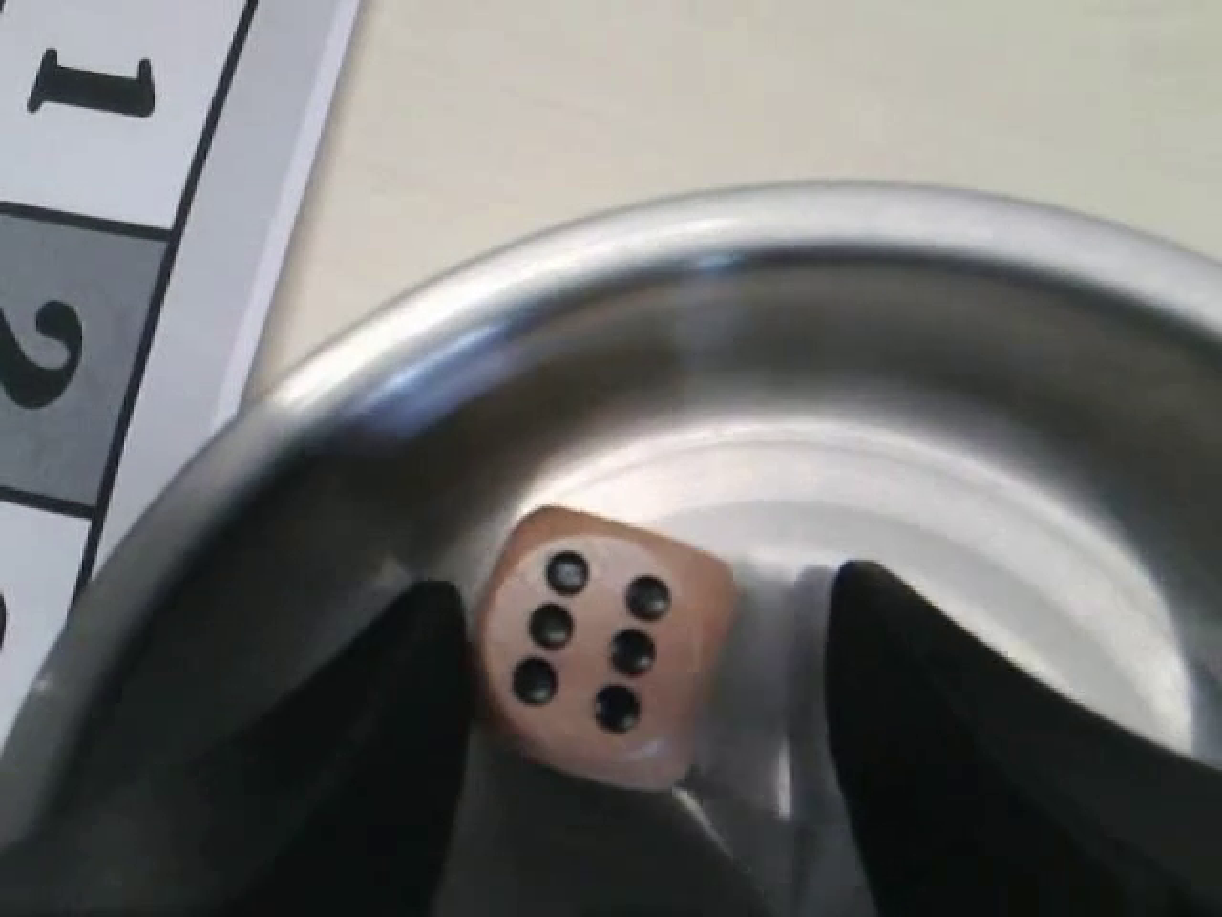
**Depth reading at the die (centimeters)? Answer in a sentence.**
It's roughly 11.1 centimeters from the lens.

**What would you say the width of the die is (centimeters)? Tell me briefly.**
About 2.8 centimeters across.

